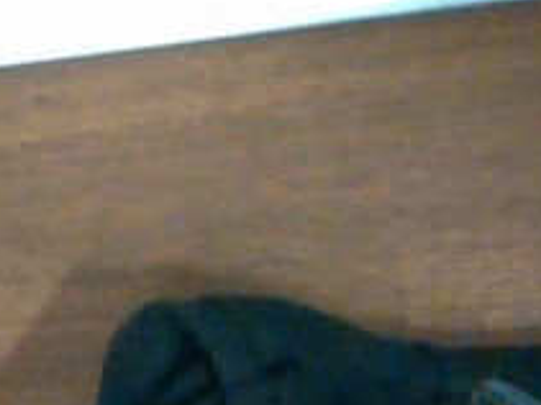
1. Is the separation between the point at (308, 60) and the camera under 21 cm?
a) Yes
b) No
b) No
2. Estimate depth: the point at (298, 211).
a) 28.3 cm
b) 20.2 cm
a) 28.3 cm
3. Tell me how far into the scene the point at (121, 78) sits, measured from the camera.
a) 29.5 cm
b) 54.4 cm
a) 29.5 cm
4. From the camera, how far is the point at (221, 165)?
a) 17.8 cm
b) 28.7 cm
b) 28.7 cm
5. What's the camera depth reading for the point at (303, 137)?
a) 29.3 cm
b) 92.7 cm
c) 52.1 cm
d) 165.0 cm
a) 29.3 cm
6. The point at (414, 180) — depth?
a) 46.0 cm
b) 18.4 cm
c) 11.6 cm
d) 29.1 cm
d) 29.1 cm
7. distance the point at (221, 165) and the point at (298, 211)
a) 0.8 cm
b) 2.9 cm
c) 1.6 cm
b) 2.9 cm
